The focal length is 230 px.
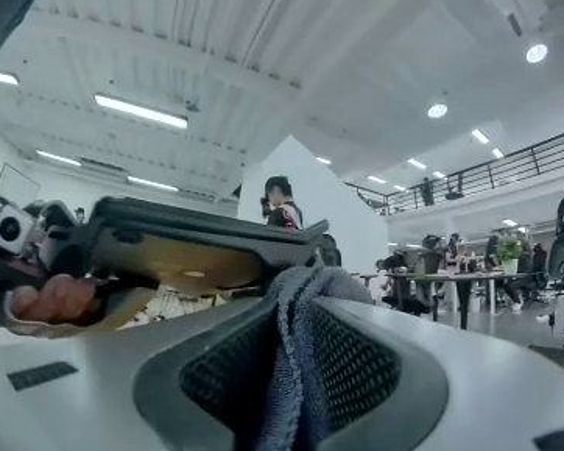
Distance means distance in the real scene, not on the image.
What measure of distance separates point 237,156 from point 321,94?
233.8 centimetres

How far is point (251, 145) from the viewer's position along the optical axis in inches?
147.76

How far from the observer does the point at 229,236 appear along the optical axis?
4.69 inches

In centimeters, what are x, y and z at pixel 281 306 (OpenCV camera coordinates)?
(-0.1, 3.6, 10.4)

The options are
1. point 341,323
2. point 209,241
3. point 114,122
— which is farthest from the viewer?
point 114,122

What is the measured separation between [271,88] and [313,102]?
482 mm

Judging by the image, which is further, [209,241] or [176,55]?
[176,55]

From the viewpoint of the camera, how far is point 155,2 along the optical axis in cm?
131.2

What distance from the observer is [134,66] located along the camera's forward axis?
81.92 inches

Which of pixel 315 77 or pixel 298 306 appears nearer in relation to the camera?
pixel 298 306

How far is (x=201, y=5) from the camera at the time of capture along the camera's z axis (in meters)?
1.376

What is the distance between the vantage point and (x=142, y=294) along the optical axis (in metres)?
0.163

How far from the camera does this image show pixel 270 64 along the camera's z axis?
2020 mm

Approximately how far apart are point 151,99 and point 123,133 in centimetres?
137.4

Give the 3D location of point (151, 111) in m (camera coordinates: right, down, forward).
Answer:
(-1.540, -1.264, 2.345)

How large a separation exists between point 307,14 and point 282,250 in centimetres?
213.5

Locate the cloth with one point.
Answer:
[292,384]

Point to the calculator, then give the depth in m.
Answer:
(195,237), 0.111 m

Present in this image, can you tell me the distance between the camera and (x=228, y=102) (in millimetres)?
2709
